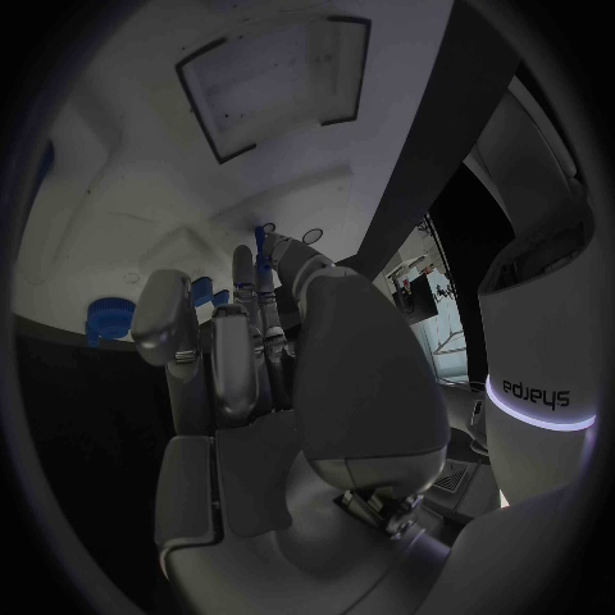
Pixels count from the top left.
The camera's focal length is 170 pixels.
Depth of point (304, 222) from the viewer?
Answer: 0.143 m
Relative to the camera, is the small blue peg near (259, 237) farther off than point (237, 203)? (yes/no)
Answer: yes
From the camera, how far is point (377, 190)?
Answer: 0.146 m
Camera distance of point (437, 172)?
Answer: 0.142 m
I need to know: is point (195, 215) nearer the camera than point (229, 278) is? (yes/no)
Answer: yes
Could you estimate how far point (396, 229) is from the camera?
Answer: 0.247 m
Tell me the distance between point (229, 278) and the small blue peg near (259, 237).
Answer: 0.069 m
